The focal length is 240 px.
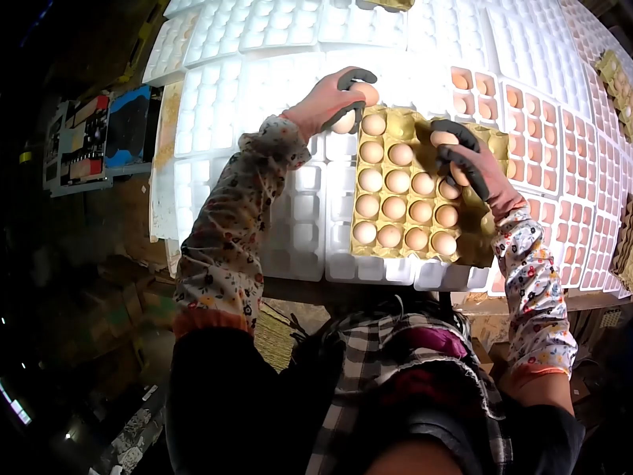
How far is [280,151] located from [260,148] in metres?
0.024

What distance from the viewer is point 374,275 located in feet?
1.625

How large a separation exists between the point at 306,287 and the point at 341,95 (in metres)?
0.535

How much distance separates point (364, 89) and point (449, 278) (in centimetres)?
39.7

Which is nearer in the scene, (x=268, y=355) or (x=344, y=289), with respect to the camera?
(x=344, y=289)

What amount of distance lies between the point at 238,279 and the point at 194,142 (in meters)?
0.413

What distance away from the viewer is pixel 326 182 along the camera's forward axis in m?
0.455

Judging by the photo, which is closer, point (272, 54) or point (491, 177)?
point (491, 177)

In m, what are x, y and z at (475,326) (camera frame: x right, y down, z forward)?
(1.083, 0.621, 1.330)

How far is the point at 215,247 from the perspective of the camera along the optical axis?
0.772ft

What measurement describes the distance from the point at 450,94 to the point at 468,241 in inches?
11.56

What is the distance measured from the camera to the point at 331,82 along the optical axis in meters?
0.273

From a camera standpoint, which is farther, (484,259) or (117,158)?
(117,158)

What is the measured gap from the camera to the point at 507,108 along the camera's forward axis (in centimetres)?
34.2

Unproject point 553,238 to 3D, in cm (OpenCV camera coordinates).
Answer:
(56.6, -0.1, 37.4)

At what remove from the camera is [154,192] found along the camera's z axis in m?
0.609

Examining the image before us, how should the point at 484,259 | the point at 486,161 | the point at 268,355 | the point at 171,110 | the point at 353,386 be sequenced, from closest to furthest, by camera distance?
1. the point at 353,386
2. the point at 486,161
3. the point at 484,259
4. the point at 171,110
5. the point at 268,355

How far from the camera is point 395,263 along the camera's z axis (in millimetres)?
537

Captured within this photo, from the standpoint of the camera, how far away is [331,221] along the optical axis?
0.473 m

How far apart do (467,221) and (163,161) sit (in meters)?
0.767

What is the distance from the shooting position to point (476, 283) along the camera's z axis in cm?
47.2

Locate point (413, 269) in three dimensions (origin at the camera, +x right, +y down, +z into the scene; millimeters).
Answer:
(197, 65, 466)

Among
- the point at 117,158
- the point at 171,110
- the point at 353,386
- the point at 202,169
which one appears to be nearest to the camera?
the point at 353,386
